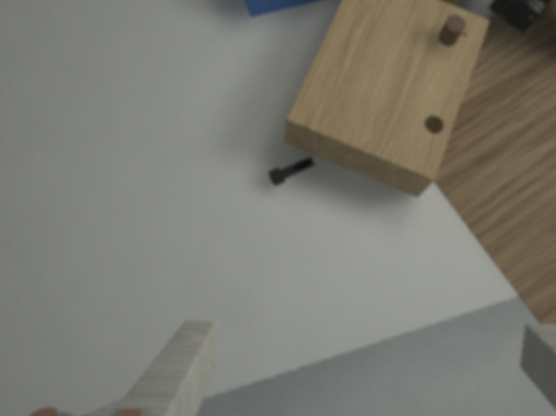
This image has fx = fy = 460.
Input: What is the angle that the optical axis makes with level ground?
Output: 72°
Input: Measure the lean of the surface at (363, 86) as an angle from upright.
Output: 90°
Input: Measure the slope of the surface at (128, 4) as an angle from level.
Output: 0°
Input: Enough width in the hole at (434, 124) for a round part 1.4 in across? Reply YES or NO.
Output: NO
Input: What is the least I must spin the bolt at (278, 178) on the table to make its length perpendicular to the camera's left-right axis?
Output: 59°
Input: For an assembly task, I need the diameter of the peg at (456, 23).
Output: 0.9 in
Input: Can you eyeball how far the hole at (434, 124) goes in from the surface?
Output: 0.6 in
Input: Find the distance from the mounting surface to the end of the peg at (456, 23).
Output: 1.0 in
